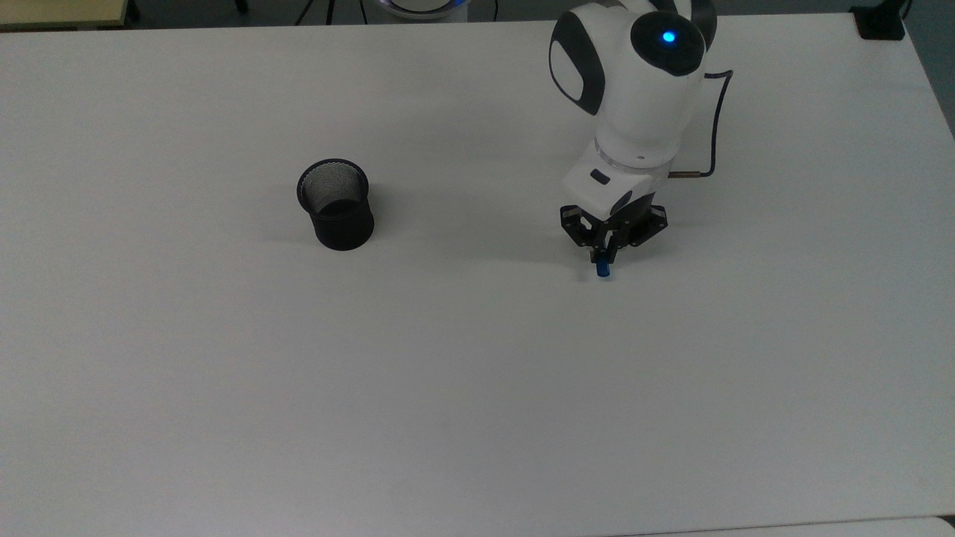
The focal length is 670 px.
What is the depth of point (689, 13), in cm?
67.7
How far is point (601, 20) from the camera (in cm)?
64.6
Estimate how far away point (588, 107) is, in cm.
68.1
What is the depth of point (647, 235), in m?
0.838
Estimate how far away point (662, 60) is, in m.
0.588
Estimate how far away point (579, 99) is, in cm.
67.8
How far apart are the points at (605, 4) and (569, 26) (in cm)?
4.4
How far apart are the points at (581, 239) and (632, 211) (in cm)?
10.5
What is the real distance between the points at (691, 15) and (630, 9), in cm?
6.6
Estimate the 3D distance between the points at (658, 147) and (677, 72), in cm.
8.9
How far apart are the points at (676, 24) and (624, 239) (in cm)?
29.9
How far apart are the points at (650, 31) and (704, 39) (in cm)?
12.8
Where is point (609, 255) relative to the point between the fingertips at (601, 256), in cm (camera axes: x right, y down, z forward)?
0.8, -0.2, -0.9
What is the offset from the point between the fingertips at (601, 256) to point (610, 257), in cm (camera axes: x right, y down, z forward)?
0.9, 0.1, -1.7
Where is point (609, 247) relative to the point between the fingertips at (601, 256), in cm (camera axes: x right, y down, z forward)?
0.8, -1.2, -1.6
